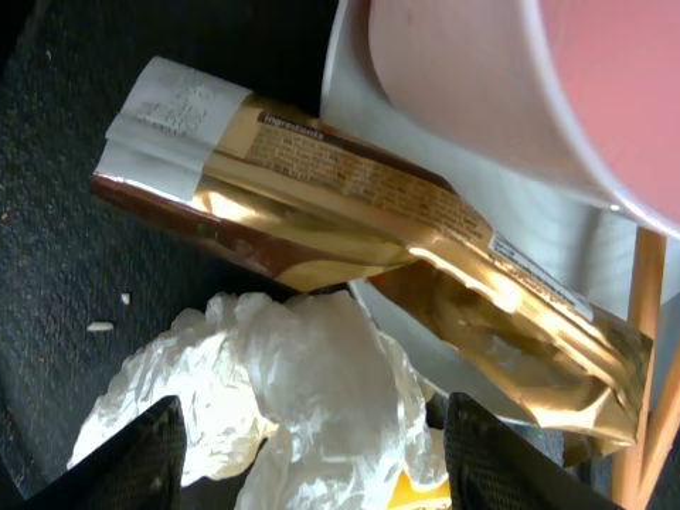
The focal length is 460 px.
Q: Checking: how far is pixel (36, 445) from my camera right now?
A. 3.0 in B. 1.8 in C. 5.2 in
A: C
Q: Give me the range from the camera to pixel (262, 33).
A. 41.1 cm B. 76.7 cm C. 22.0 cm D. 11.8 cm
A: D
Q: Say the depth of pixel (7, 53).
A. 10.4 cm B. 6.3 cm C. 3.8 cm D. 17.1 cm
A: A
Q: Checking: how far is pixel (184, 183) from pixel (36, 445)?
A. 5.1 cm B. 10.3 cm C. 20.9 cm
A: B
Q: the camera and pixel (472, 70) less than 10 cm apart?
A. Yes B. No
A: A
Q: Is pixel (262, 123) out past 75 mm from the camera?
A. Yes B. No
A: A
